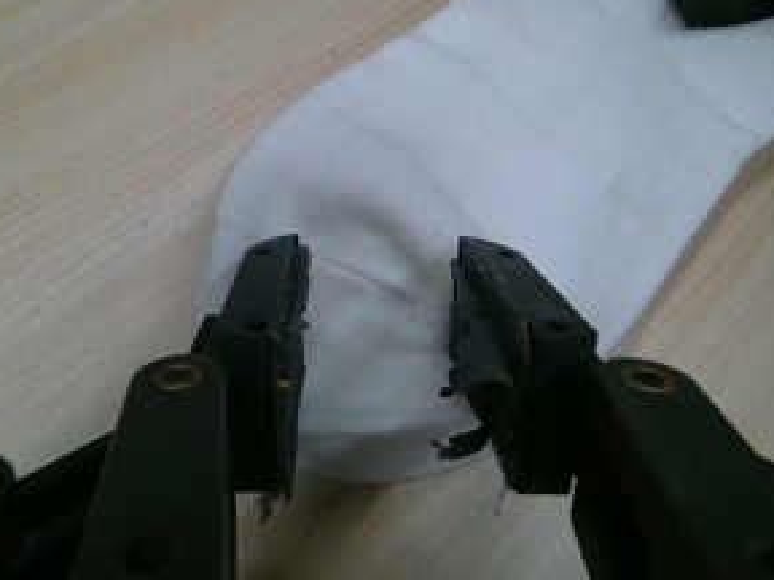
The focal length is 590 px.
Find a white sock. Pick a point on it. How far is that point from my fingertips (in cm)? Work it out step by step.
Where the fingertips would meet: at (380, 296), depth: about 11.4 cm
White sock: at (549, 127), depth: about 13.5 cm
Ahead = object depth - fingertip depth = 13.5 - 11.4 = 2.1 cm
Right of the fingertips: about 4.1 cm
Down from the fingertips: about -3.8 cm
Distance = sqrt(ahead^2 + right^2 + down^2) = sqrt(2.1^2 + 4.1^2 + (-3.8)^2) = 6.0 cm
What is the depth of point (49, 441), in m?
0.101
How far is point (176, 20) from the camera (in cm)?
14.6
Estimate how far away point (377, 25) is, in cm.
15.5
